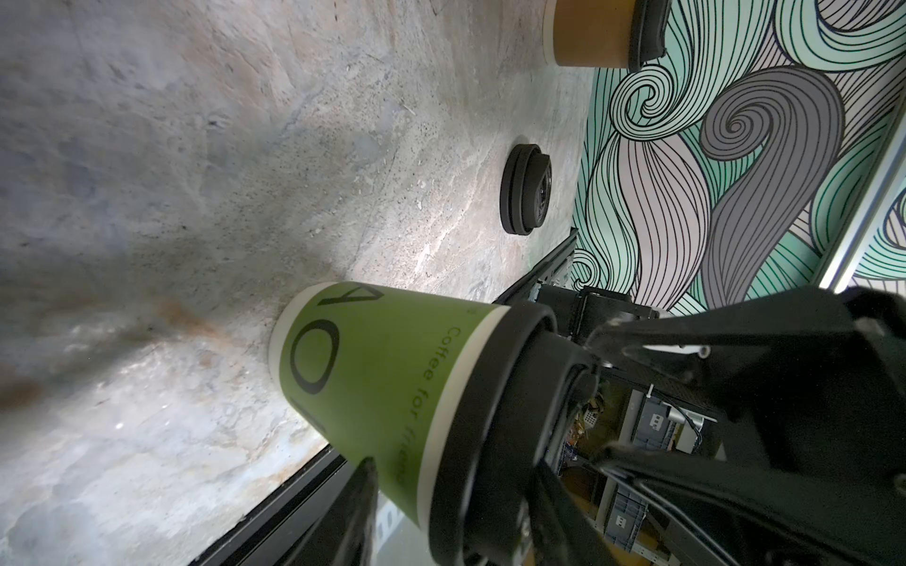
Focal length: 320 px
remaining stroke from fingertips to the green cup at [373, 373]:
21 millimeters
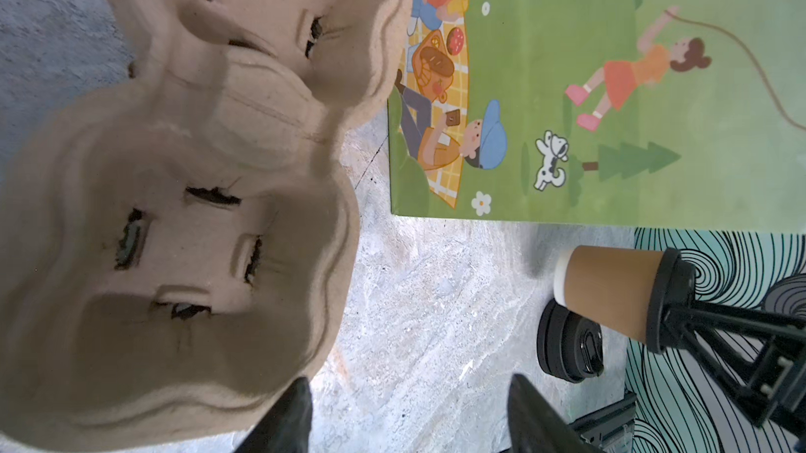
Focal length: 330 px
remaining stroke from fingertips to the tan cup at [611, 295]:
173 millimeters
